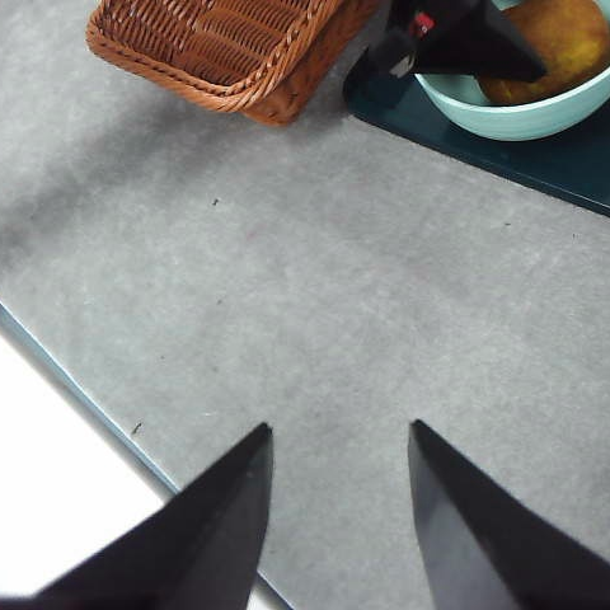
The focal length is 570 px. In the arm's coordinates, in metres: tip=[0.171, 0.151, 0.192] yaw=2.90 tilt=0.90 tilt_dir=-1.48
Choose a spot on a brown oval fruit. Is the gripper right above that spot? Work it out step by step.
Brown oval fruit: at (569, 32)
Going straight down, the gripper lands at: (480, 523)
Gap right in the image: about 0.076 m
Gap up in the image: about 0.221 m
Image right, in the arm's axes = (cos(yaw), sin(yaw)) = (cos(2.90), sin(2.90)) = (-0.971, 0.239)
Image up, in the arm's axes = (-sin(yaw), cos(yaw)) = (-0.239, -0.971)
Move = gap right * image right + gap up * image up = 0.076 * (-0.971, 0.239) + 0.221 * (-0.239, -0.971) = (-0.127, -0.196) m
Target = tip + move = (0.171, 0.151) + (-0.127, -0.196) = (0.044, -0.045) m
Length of the move = sqrt((-0.127)^2 + (-0.196)^2) = 0.234 m
Lined up (within 0.02 m)? 0.234 >= 0.02, so no
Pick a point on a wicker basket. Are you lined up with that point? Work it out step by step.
Wicker basket: at (272, 76)
Going straight down, the gripper lands at: (480, 523)
Gap right in the image: about -0.081 m
Gap up in the image: about 0.236 m
Image right, in the arm's axes = (cos(yaw), sin(yaw)) = (cos(2.90), sin(2.90)) = (-0.971, 0.239)
Image up, in the arm's axes = (-sin(yaw), cos(yaw)) = (-0.239, -0.971)
Move = gap right * image right + gap up * image up = -0.081 * (-0.971, 0.239) + 0.236 * (-0.239, -0.971) = (0.022, -0.249) m
Target = tip + move = (0.171, 0.151) + (0.022, -0.249) = (0.193, -0.098) m
Length of the move = sqrt(0.022^2 + (-0.249)^2) = 0.250 m
Lined up (within 0.02 m)? 0.250 >= 0.02, so no
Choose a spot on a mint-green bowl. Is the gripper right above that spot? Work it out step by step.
Mint-green bowl: at (563, 115)
Going straight down, the gripper lands at: (480, 523)
Gap right in the image: about 0.067 m
Gap up in the image: about 0.177 m
Image right, in the arm's axes = (cos(yaw), sin(yaw)) = (cos(2.90), sin(2.90)) = (-0.971, 0.239)
Image up, in the arm's axes = (-sin(yaw), cos(yaw)) = (-0.239, -0.971)
Move = gap right * image right + gap up * image up = 0.067 * (-0.971, 0.239) + 0.177 * (-0.239, -0.971) = (-0.107, -0.156) m
Target = tip + move = (0.171, 0.151) + (-0.107, -0.156) = (0.064, -0.005) m
Length of the move = sqrt((-0.107)^2 + (-0.156)^2) = 0.189 m
Lined up (within 0.02 m)? 0.189 >= 0.02, so no
